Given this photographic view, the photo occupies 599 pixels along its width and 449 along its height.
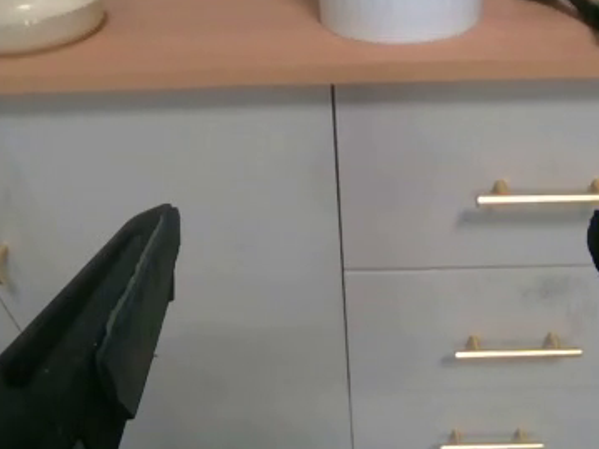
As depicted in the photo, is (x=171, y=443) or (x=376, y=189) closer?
(x=376, y=189)

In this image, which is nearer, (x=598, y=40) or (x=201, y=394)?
(x=598, y=40)

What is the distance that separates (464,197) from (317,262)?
0.170 m

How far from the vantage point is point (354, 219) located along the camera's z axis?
543 millimetres

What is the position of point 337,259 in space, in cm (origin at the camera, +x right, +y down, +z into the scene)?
(4.2, 3.7, 58.2)

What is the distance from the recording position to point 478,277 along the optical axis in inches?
23.22

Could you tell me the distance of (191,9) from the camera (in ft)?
1.707

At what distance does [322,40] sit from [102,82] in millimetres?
180

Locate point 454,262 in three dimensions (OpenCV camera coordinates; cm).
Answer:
(16.9, 4.1, 57.8)

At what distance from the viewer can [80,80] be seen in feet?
1.477

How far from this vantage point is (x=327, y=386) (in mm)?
753

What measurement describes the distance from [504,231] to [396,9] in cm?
25.2

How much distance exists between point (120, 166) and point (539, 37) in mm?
383

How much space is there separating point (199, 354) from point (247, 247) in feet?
0.707

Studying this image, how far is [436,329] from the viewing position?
0.649m

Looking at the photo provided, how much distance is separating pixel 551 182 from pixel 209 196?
32.6 centimetres

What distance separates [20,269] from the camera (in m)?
0.621

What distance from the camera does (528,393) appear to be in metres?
0.711

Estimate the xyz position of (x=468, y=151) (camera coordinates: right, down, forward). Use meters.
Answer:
(0.153, -0.067, 0.483)

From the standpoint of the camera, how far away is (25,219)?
56.8 cm

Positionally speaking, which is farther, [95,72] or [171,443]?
[171,443]
